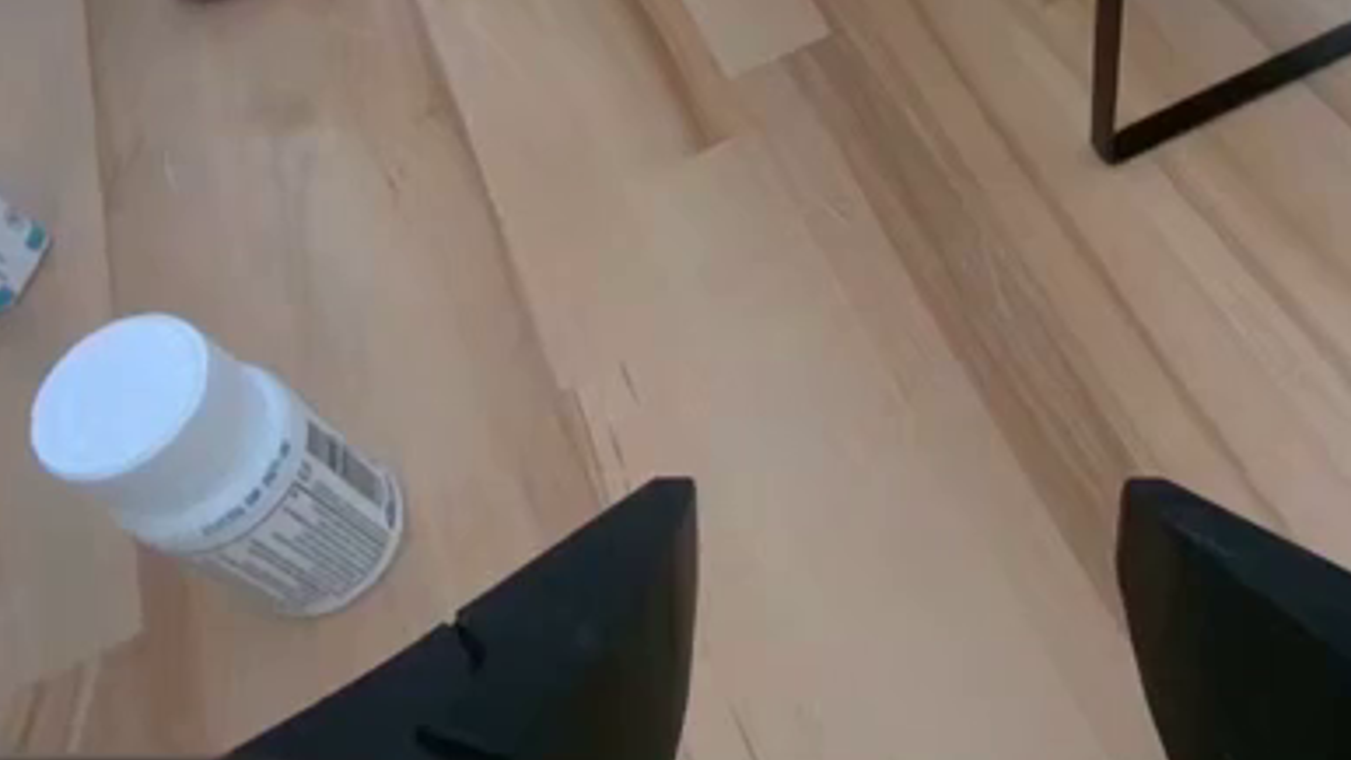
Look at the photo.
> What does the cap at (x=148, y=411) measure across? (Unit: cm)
5 cm
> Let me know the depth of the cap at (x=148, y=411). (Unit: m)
0.26 m
